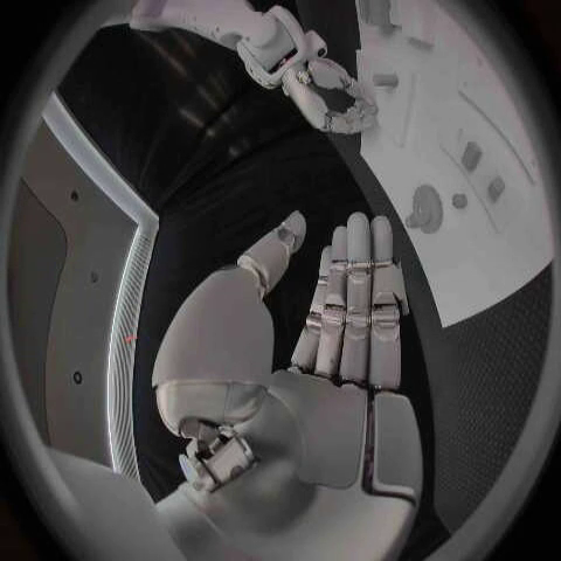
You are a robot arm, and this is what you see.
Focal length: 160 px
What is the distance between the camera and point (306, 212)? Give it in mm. 779
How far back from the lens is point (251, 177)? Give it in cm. 97
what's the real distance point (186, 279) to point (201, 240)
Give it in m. 0.23
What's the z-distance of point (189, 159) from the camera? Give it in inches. 39
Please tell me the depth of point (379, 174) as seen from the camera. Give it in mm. 228
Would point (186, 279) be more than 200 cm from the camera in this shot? No
